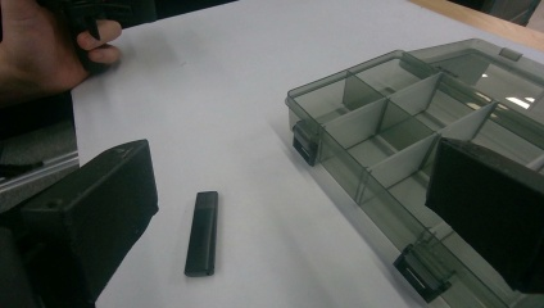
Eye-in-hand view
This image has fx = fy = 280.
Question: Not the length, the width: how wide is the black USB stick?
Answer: 16 mm

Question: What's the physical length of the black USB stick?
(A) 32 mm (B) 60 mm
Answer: B

